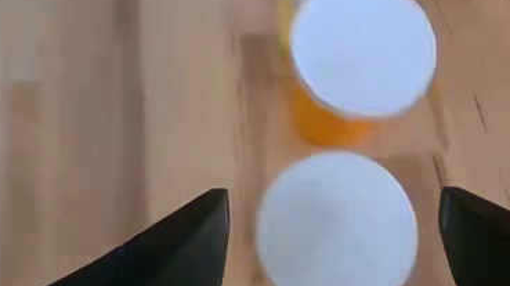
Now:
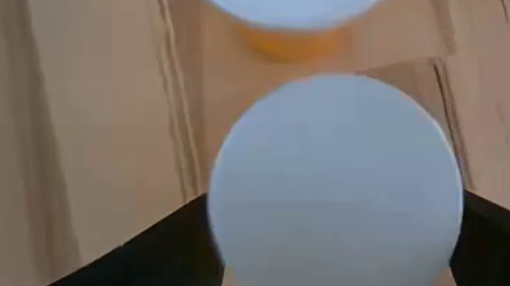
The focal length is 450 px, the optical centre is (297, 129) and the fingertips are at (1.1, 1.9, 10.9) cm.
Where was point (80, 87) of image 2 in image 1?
[173, 150]
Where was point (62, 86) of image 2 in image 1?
[159, 147]
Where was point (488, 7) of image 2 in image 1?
[472, 122]
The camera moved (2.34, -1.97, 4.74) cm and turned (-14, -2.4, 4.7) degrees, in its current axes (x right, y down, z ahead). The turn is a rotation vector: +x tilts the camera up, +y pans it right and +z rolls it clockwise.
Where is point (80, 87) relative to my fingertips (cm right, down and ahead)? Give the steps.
Match in image 1: (173, 150)
Lens distortion: small
Corrected for the turn = (173, 150) rotated by (14, 2.4, -4.7) degrees = (189, 49)
Disparity in x = 189 - 80 = 109 px
Pixels from centre = 189 - 297 = -108 px
Depth = (focal length * move right - pixels from centre * move ahead) / disparity = (450 * 2.34 - (-108) * 4.74) / 109 = (1053 - (-511.92)) / 109 = 1564.92 / 109 = 14.4 cm
Right of the camera = (x - centre x) * depth / focal length = (80 - 297) * 14.4 / 450 = -6.9 cm
Down from the camera = (y - centre y) * depth / focal length = (87 - 129) * 14.4 / 450 = -1.3 cm
Offset = (right, down, depth) - fingertips = (-6.9, -1.3, 14.4) - (1.1, 1.9, 10.9) = (-8.0, -3.2, 3.5) cm
Would closing now pinch that exact spot? no
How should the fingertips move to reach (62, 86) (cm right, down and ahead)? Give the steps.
Match in image 1: (159, 147)
Lens distortion: small
Corrected for the turn = (159, 147) rotated by (14, 2.4, -4.7) degrees = (175, 47)
Disparity in x = 175 - 62 = 113 px
Pixels from centre = 175 - 297 = -122 px
Depth = (focal length * move right - pixels from centre * move ahead) / disparity = (450 * 2.34 - (-122) * 4.74) / 113 = (1053 - (-578.28)) / 113 = 1631.28 / 113 = 14.4 cm
Right of the camera = (x - centre x) * depth / focal length = (62 - 297) * 14.4 / 450 = -7.5 cm
Down from the camera = (y - centre y) * depth / focal length = (86 - 129) * 14.4 / 450 = -1.4 cm
Offset = (right, down, depth) - fingertips = (-7.5, -1.4, 14.4) - (1.1, 1.9, 10.9) = (-8.6, -3.3, 3.5) cm
Would closing now pinch that exact spot? no
